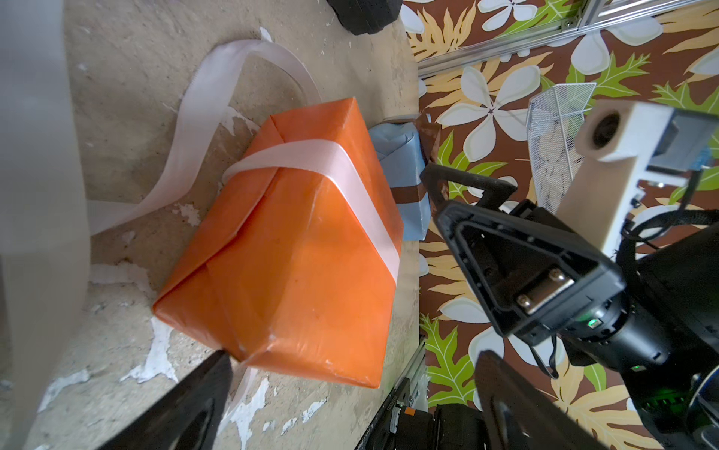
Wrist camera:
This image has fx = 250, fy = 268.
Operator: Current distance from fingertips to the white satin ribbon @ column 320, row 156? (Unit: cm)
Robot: 8.8 centimeters.
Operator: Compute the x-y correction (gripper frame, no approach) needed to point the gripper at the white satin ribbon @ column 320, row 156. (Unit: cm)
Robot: Left 1.9 centimeters / up 5.9 centimeters.
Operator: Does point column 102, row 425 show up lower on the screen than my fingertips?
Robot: Yes.
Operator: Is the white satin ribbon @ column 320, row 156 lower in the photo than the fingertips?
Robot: No.
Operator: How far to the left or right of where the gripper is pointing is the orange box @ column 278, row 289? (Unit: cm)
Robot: Left 3.0 centimeters.
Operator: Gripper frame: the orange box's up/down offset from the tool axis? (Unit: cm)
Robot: Up 2.4 centimeters.
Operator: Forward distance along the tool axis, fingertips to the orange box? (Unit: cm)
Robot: 1.2 centimeters.
